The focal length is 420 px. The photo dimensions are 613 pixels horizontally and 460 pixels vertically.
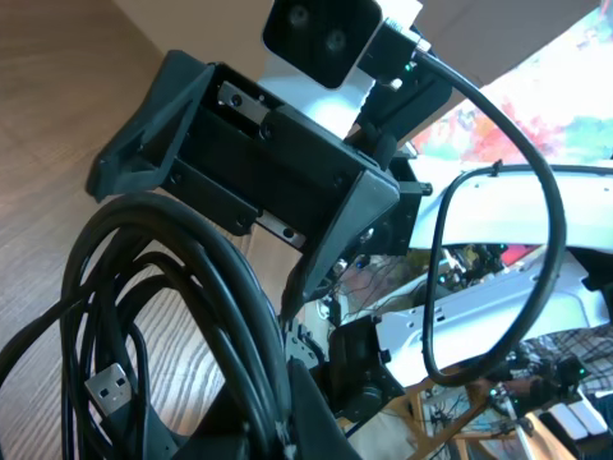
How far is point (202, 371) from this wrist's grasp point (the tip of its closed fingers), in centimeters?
38.5

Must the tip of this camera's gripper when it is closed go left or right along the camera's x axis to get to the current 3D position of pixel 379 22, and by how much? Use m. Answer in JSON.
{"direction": "right", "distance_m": 0.037}

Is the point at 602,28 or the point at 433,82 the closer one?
the point at 433,82

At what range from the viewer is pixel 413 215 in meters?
0.296

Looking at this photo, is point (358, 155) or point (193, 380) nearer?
point (358, 155)

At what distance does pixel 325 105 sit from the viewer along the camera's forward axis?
192mm

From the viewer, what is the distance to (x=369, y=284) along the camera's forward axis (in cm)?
260.6

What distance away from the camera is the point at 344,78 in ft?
0.594

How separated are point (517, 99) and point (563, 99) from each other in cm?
23.3

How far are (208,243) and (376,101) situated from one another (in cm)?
20.0

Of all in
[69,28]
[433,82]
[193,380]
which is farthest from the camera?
[69,28]

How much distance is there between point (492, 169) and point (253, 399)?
291mm

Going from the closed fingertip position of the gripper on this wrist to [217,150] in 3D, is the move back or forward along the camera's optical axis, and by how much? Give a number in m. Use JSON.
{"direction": "forward", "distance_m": 0.102}

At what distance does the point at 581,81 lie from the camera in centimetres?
235.9

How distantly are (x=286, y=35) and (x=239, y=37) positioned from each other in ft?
2.268

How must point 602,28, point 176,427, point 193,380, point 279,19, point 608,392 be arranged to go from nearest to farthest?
1. point 279,19
2. point 176,427
3. point 193,380
4. point 608,392
5. point 602,28

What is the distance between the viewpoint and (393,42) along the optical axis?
0.169 metres

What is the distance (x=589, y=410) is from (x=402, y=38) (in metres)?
1.754

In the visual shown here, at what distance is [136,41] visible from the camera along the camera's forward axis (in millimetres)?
744

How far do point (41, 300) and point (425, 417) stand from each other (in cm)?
261.3

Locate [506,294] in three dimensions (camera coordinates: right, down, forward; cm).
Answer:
(18.0, 5.9, 38.8)

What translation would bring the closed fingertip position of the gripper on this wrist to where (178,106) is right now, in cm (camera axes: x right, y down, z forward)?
(-4.3, -8.3, 6.6)

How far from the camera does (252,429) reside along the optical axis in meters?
0.066

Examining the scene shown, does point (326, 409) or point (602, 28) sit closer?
point (326, 409)

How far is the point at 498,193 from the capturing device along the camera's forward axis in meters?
0.306

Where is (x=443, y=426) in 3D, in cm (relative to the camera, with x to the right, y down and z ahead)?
(80.7, 116.2, 250.1)

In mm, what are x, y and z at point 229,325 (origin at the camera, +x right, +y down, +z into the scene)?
(-14, 17, 73)
